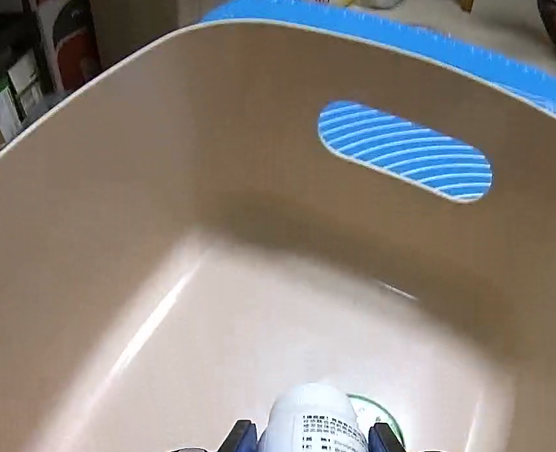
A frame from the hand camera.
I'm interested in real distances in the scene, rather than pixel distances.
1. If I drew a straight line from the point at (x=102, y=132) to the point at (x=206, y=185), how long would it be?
8.1 centimetres
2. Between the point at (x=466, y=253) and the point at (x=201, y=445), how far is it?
Looks like 15.1 centimetres.
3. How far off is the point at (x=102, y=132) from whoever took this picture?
I'd estimate 17.4 centimetres.
